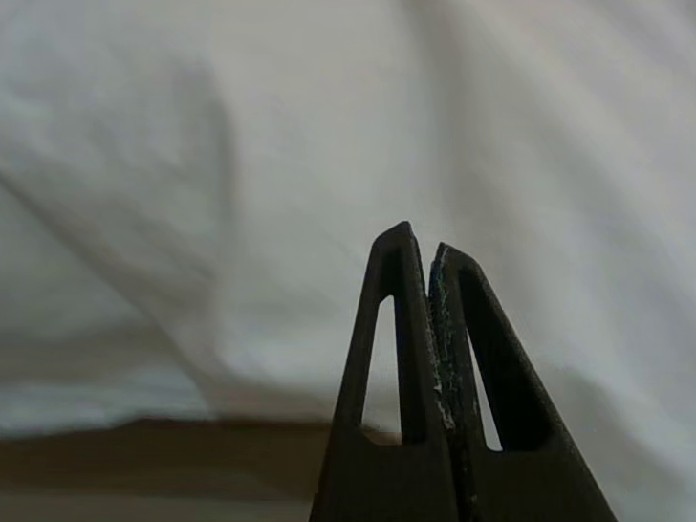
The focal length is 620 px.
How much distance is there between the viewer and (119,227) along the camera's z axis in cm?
33.9

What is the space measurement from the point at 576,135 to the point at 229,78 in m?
0.17

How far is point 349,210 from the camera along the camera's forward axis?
31.4 centimetres

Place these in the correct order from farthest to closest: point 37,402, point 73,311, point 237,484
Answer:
point 237,484, point 37,402, point 73,311

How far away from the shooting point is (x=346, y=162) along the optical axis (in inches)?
12.51

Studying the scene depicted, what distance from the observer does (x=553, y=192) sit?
0.919 feet

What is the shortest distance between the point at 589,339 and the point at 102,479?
70.5 centimetres

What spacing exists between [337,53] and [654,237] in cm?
18.6

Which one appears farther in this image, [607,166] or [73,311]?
[73,311]

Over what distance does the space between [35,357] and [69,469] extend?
1.307 feet

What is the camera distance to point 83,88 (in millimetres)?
325

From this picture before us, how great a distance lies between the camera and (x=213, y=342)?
12.92 inches

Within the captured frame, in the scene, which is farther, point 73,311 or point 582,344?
point 73,311

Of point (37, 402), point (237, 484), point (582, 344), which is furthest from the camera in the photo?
point (237, 484)

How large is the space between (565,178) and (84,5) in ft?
0.86

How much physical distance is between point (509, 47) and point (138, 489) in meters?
0.69

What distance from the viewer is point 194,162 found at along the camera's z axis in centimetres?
32.0

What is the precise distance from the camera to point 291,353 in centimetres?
31.5

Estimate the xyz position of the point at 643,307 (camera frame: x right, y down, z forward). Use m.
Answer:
(0.130, 0.020, 0.262)

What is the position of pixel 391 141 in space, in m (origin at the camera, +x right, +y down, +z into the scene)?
(0.024, -0.062, 0.326)

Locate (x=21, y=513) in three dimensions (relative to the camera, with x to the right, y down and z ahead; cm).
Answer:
(-40.0, 31.2, 76.8)

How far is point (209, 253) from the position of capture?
332mm

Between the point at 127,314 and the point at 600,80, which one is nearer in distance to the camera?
the point at 600,80
